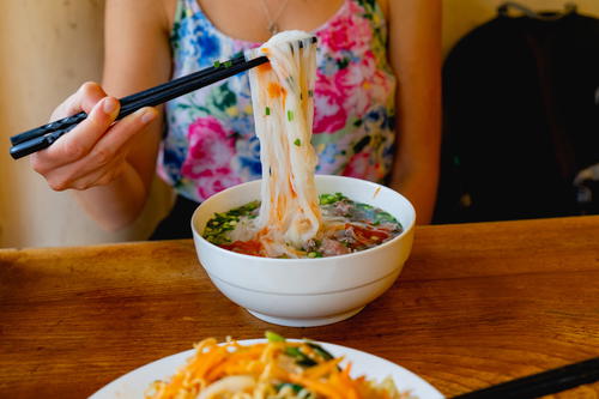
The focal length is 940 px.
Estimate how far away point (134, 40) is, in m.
1.01
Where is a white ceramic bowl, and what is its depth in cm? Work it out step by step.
Position in the image: (307, 276)
Edge pixels: (206, 271), (410, 249)
Span in pixels = sqrt((410 - 206)^2 + (271 - 249)^2) = 205 px
Physical span: about 14.7 cm
Distance from the camera = focal length * physical span / span in pixels = 940 * 14.7 / 205 = 67.4 cm
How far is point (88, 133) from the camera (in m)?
0.74
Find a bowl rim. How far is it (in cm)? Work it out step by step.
Position in the image: (309, 259)
Edge pixels: (192, 233), (415, 223)
Span in pixels = sqrt((415 - 192)^2 + (233 - 223)^2) = 223 px
Physical span: about 16.5 cm
Distance from the camera = focal length * physical span / span in pixels = 940 * 16.5 / 223 = 69.6 cm
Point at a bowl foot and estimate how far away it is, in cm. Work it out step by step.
Position in the image: (304, 320)
Edge pixels: (249, 313), (363, 308)
Span in pixels = sqrt((363 - 249)^2 + (313 - 308)^2) = 114 px
Physical span: about 8.5 cm
Distance from the camera = focal length * physical span / span in pixels = 940 * 8.5 / 114 = 70.1 cm
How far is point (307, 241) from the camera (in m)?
0.74
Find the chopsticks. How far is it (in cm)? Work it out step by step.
Position in the image: (138, 101)
Edge pixels: (11, 149), (315, 38)
Span in pixels = sqrt((315 - 11)^2 + (149 - 38)^2) = 324 px
Physical span: about 25.2 cm
Distance from the camera = focal length * physical span / span in pixels = 940 * 25.2 / 324 = 73.1 cm
